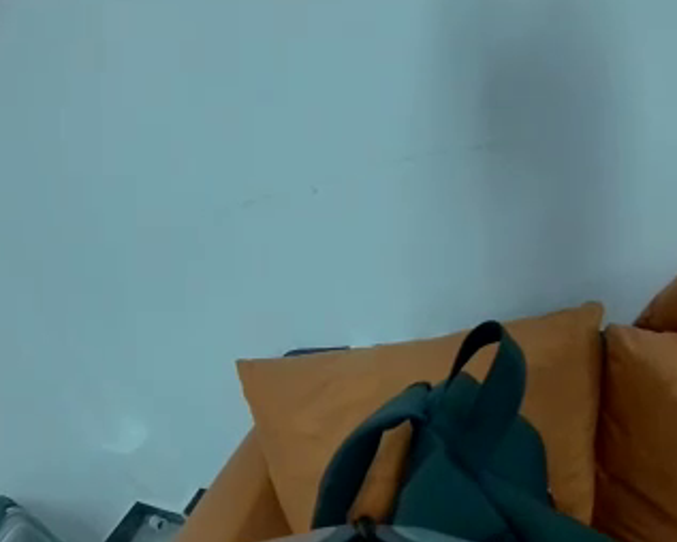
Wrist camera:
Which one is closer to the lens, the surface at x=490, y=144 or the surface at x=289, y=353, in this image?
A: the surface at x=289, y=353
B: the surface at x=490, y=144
B

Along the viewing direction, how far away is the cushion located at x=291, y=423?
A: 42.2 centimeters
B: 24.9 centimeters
A

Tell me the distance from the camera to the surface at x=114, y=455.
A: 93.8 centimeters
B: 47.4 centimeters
A

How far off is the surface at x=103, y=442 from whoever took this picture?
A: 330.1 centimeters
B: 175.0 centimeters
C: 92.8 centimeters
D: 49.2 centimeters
C

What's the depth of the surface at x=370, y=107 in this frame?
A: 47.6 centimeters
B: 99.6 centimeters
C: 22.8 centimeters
A

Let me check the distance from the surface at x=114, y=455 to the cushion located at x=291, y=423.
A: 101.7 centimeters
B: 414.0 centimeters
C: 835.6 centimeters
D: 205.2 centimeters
A

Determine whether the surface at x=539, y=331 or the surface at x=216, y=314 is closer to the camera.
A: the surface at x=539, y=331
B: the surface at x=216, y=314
A

